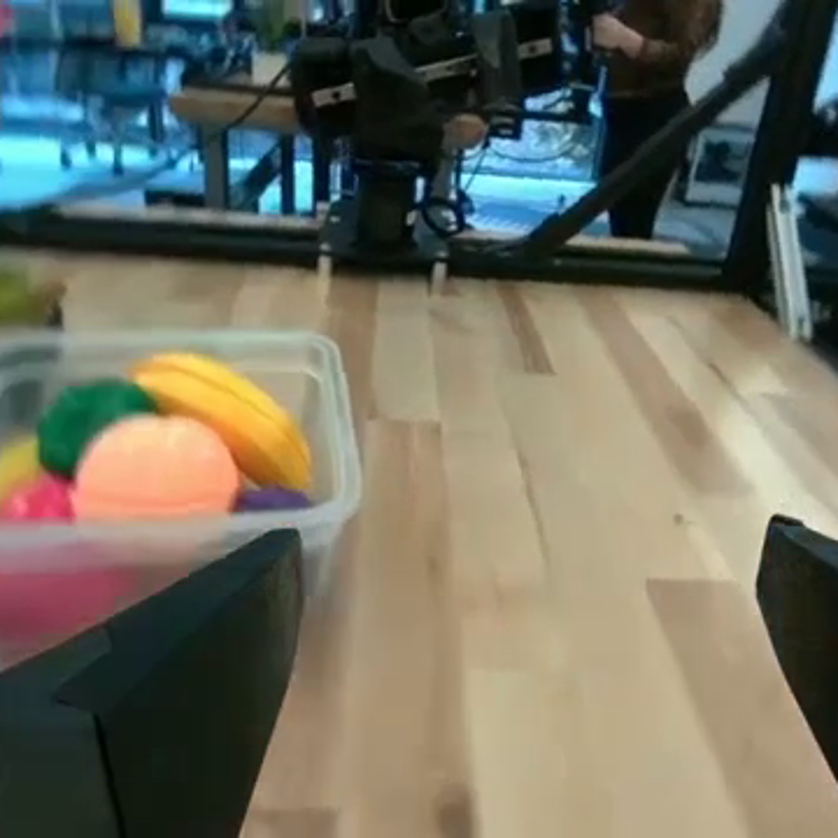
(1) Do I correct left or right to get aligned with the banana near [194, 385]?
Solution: Pretty sure it's left.
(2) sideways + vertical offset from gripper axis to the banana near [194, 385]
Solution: It's 4.9 inches left and 1.5 inches down in the gripper's frame.
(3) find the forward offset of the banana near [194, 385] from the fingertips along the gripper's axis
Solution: 8.5 inches more.
